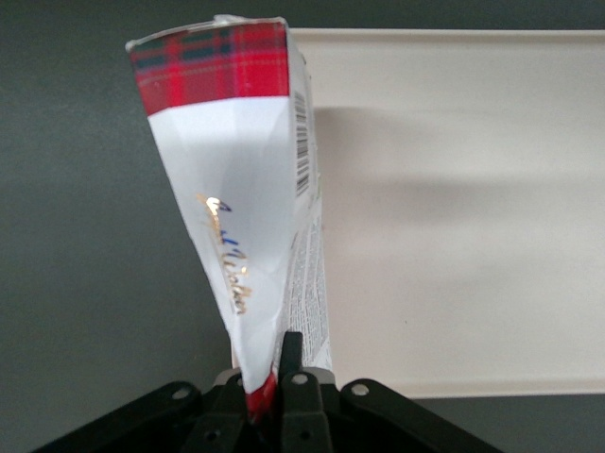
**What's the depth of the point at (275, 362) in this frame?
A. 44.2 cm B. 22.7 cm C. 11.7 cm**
C.

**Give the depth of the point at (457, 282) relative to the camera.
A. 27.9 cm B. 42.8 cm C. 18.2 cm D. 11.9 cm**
A.

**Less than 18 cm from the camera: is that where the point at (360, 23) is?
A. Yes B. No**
B.

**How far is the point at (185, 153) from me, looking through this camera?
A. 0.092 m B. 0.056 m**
A.

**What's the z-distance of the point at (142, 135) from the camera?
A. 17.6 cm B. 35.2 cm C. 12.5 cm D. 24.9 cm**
D.

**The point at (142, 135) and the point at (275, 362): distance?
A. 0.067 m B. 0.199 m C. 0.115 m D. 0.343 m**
B.

